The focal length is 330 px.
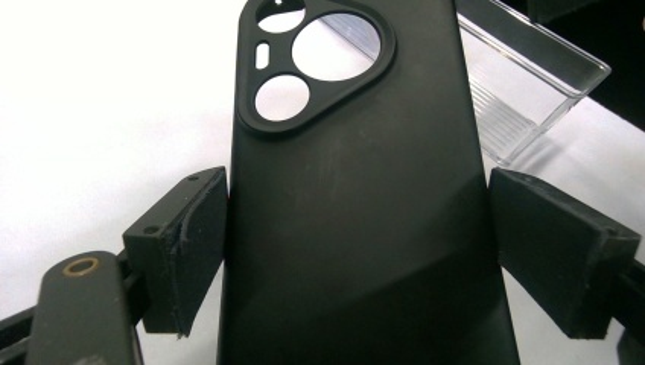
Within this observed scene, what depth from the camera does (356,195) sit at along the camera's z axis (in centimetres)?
9.3

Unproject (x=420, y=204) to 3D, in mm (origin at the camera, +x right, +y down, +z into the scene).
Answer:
(27, 6, 91)

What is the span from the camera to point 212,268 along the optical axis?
0.281ft

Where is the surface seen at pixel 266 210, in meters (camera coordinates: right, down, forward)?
(-0.016, 0.008, 0.095)

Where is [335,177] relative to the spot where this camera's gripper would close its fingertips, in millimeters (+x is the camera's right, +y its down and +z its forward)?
(-6, -4, -16)

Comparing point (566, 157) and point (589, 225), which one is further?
point (566, 157)

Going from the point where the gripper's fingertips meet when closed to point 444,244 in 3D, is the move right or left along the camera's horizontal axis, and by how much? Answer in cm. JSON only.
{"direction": "right", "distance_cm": 2.3}

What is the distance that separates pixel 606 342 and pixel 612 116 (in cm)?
30.7

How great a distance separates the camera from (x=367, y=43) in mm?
342

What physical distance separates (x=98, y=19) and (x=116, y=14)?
1.6 cm

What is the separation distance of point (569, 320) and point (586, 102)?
42.8cm

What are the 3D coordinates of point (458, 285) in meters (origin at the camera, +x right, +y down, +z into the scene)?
(0.035, 0.026, 0.085)

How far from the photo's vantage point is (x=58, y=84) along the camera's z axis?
0.208m

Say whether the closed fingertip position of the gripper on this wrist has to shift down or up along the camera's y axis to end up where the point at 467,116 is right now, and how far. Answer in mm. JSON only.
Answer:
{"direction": "up", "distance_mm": 22}

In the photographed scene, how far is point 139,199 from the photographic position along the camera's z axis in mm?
173

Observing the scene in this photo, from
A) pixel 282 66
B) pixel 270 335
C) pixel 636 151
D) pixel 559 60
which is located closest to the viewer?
pixel 270 335

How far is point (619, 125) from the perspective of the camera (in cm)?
37.0

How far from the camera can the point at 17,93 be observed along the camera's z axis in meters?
0.196

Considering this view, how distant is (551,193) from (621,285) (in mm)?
22

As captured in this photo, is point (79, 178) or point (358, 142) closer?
point (358, 142)

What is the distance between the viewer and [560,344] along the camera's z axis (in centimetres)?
18.2

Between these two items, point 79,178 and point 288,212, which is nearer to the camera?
point 288,212

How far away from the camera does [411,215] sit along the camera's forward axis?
0.296 ft

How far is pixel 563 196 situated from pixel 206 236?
0.085 meters

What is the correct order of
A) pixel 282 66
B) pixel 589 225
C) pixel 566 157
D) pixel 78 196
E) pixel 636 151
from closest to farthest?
1. pixel 589 225
2. pixel 282 66
3. pixel 78 196
4. pixel 566 157
5. pixel 636 151

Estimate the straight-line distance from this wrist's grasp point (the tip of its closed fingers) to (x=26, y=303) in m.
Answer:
0.140

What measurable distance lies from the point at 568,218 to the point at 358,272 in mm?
49
